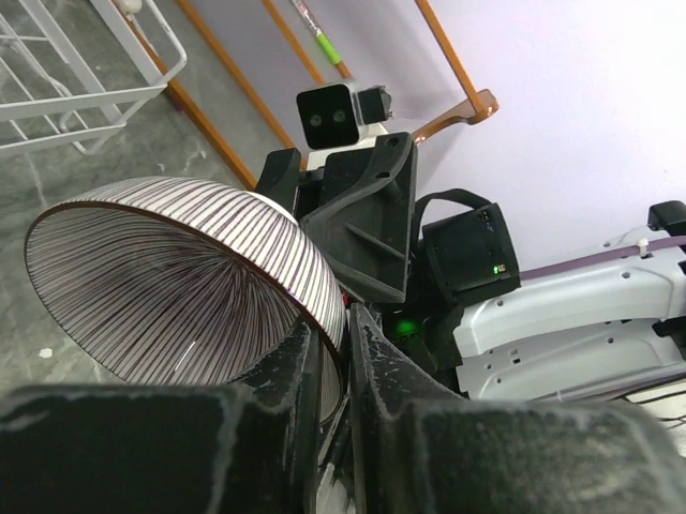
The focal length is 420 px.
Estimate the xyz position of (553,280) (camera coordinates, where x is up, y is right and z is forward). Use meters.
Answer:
(-0.016, 0.167, 0.329)

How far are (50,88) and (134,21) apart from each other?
17.1 centimetres

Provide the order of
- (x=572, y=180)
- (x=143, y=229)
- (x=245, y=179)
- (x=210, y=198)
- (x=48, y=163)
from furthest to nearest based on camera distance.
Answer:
1. (x=572, y=180)
2. (x=245, y=179)
3. (x=48, y=163)
4. (x=143, y=229)
5. (x=210, y=198)

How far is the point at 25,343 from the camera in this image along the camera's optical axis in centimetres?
26.4

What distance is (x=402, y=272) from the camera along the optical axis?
21.8 centimetres

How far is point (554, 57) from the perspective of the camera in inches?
22.54

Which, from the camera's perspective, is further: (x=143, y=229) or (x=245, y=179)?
(x=245, y=179)

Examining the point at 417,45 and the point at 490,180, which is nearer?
the point at 417,45

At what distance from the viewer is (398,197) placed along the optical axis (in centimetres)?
23.3

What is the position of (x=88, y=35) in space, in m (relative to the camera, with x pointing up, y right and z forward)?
(0.232, -0.263, 0.430)

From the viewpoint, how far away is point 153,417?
3.1cm

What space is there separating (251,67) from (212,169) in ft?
0.721

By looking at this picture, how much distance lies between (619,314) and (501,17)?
0.445 m

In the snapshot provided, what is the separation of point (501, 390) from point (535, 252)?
0.358 meters

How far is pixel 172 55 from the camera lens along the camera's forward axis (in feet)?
1.767

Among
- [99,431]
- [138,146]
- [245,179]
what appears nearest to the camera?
[99,431]

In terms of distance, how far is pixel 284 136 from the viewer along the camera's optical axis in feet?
2.165

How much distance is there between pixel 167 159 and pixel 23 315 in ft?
0.760

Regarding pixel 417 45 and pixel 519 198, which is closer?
pixel 417 45

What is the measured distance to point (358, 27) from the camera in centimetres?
61.4

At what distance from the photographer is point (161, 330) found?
169mm

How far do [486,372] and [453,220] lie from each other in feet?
0.648

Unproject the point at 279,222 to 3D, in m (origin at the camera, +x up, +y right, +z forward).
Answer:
(0.011, -0.018, 0.119)
